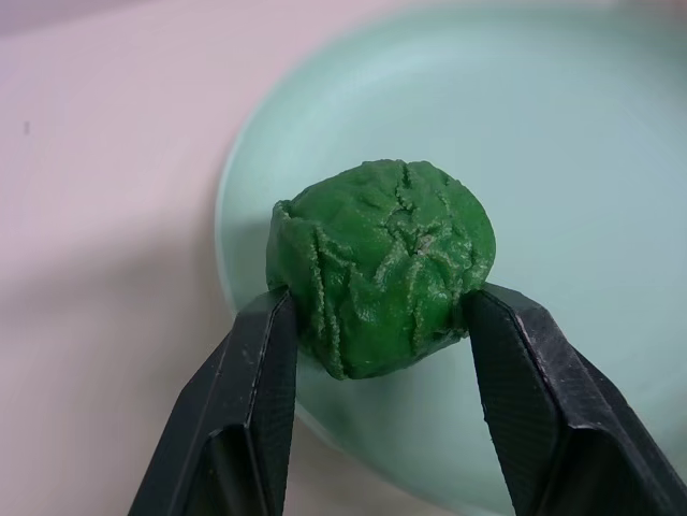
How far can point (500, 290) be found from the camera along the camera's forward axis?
9.3 centimetres

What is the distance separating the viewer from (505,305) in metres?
0.082

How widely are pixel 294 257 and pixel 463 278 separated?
3.9 cm

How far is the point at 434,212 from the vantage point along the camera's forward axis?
3.88 inches

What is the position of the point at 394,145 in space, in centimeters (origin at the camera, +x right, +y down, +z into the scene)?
(2.1, -4.6, 17.0)

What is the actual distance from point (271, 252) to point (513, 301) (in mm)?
59

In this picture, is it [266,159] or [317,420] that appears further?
[266,159]

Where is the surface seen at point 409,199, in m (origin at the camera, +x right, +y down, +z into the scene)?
(0.015, -0.014, 0.099)

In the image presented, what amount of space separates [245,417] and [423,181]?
0.225ft

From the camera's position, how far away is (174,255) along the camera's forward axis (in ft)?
0.496

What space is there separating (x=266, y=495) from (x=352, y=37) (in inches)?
6.98

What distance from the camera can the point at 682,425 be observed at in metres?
0.109

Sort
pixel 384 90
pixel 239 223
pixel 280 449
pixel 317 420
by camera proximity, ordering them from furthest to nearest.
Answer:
1. pixel 384 90
2. pixel 239 223
3. pixel 317 420
4. pixel 280 449

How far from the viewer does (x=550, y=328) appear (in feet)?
0.246

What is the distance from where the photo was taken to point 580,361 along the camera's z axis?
6.9 cm

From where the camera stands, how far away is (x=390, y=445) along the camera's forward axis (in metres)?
0.101

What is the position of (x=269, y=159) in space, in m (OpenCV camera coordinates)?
(-0.027, -0.037, 0.158)

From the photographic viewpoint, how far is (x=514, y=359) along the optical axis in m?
0.074

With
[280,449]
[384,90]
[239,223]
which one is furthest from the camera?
[384,90]

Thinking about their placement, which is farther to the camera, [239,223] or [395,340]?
[239,223]

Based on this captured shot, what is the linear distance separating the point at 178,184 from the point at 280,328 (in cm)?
11.0

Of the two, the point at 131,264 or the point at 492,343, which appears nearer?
the point at 492,343

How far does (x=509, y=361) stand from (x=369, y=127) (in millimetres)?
125
